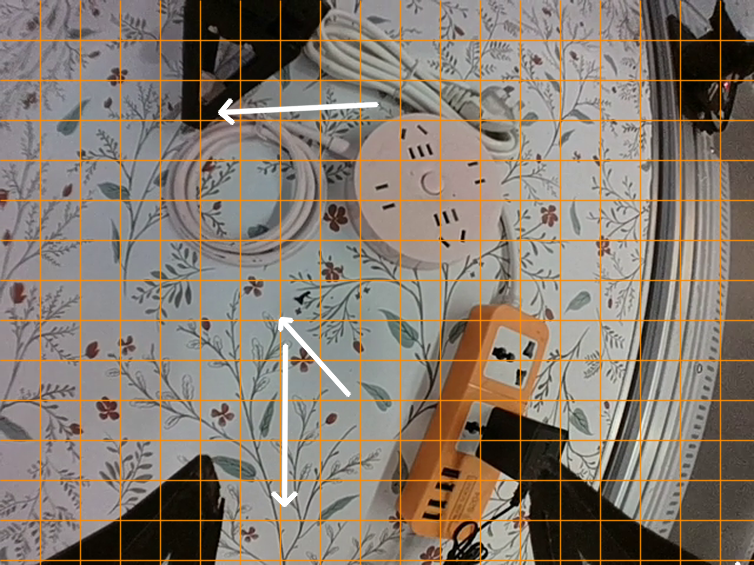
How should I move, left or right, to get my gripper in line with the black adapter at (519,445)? right
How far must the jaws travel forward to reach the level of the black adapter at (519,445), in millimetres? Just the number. 78
